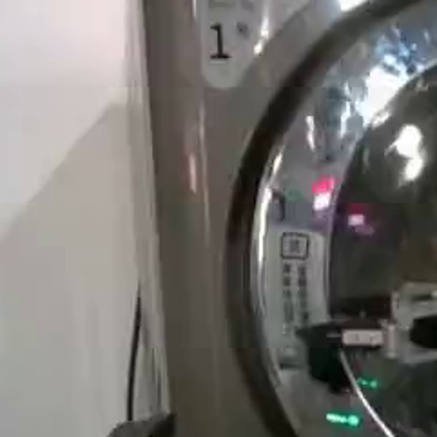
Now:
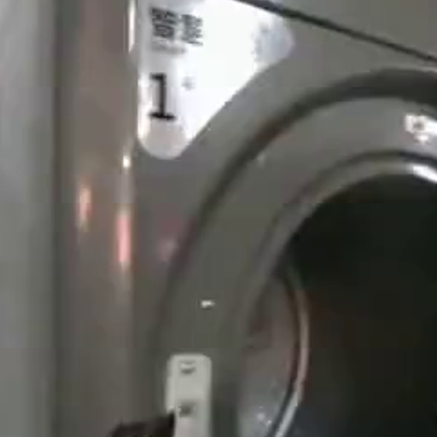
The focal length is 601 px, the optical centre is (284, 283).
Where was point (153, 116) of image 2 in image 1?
[213, 58]
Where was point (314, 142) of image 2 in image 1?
[357, 58]
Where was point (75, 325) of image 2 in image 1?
[172, 219]
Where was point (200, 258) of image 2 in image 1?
[262, 163]
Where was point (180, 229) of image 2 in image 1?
[243, 142]
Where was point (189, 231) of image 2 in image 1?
[251, 143]
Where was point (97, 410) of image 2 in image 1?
[191, 278]
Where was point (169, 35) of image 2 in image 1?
out of view
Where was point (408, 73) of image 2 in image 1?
out of view
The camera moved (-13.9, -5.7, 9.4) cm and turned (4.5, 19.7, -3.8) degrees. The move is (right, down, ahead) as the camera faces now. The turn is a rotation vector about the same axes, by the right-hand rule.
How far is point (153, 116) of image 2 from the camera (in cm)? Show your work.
In image 1: (213, 58)
Lens distortion: small
Corrected for the turn = (213, 58) rotated by (-4.5, -19.7, 3.8) degrees = (6, 79)
Shift in x = 6 - 153 = -147 px
Pixels from centre = 6 - 284 = -278 px
Depth = (focal length * move right - pixels from centre * move ahead) / shift = (601 * (-13.9) - (-278) * 9.4) / (-147) = (-8353.9 - (-2613.2)) / (-147) = -5740.7 / (-147) = 39.1 cm
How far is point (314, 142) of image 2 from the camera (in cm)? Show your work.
In image 1: (357, 58)
Lens distortion: small
Corrected for the turn = (357, 58) rotated by (-4.5, -19.7, 3.8) degrees = (162, 106)
Shift in x = 162 - 314 = -152 px
Pixels from centre = 162 - 284 = -122 px
Depth = (focal length * move right - pixels from centre * move ahead) / shift = (601 * (-13.9) - (-122) * 9.4) / (-152) = (-8353.9 - (-1146.8)) / (-152) = -7207.1 / (-152) = 47.4 cm
